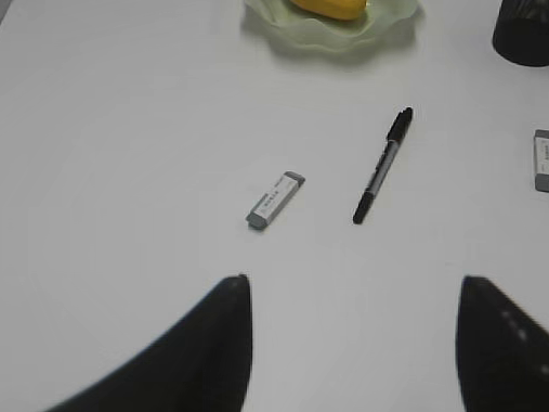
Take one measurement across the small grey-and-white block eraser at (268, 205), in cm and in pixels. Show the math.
Real size ~ 6.2 cm
Edge pixels: (250, 228), (297, 173)
Size in the image = sqrt((297 - 250)**2 + (228 - 173)**2) = 72 px
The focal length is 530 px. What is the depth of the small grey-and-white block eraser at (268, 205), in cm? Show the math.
Depth = focal length * real size / size in the image = 530 * 6.2 / 72 = 45.6 cm
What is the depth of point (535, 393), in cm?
7.6
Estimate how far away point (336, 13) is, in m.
0.583
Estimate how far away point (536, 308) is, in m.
0.377
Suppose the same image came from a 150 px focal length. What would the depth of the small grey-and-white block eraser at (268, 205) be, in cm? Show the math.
Depth = focal length * real size / size in the image = 150 * 6.2 / 72 = 12.9 cm
